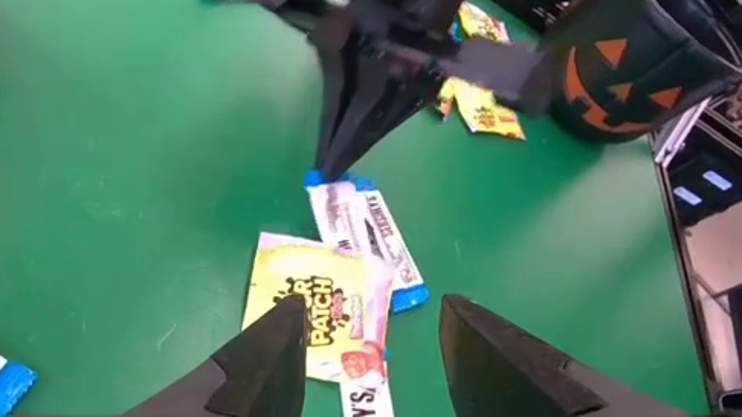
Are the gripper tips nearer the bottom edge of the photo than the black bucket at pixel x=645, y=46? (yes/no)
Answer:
Yes
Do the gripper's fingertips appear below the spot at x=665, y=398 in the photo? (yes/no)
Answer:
No
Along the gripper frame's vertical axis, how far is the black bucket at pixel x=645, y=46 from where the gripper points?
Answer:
Up 2.5 in
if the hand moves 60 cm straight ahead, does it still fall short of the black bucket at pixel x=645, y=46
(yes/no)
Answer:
No
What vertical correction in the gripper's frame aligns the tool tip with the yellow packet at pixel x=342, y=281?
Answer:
Down 2.8 in
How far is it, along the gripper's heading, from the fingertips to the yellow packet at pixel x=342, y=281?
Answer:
6.5 in
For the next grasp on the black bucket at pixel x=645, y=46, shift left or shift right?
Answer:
Right
